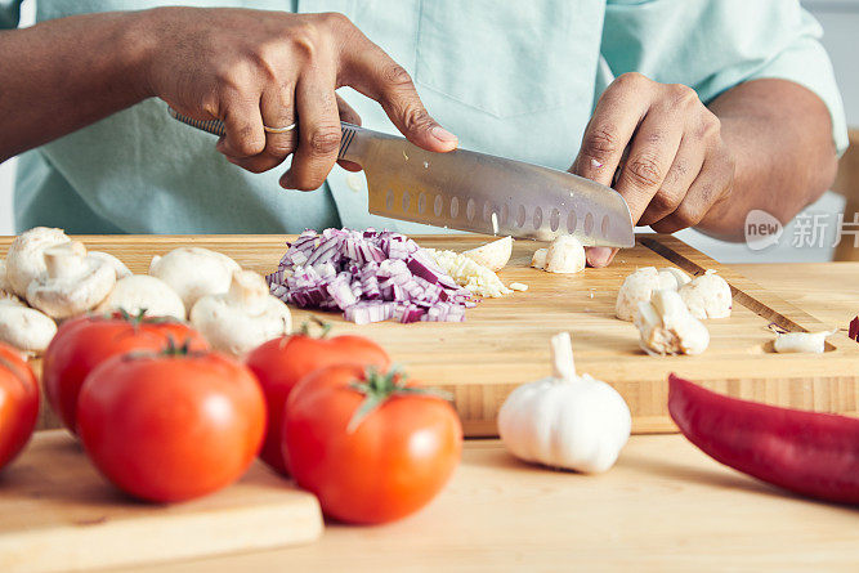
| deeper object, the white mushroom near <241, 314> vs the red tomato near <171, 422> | the white mushroom |
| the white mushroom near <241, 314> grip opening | 0.049 m |
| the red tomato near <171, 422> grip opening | 0.081 m |
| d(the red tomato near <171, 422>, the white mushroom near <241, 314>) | 0.148 m |
